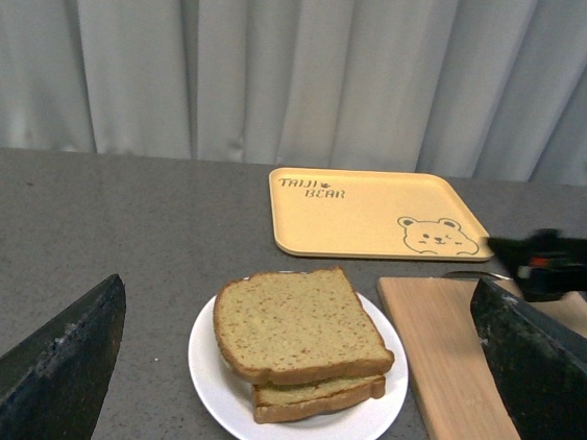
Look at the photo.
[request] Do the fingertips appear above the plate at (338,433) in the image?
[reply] yes
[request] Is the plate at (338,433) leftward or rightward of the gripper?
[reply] right
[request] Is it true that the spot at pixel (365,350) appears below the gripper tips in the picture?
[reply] yes
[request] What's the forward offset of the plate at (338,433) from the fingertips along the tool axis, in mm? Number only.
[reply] 116
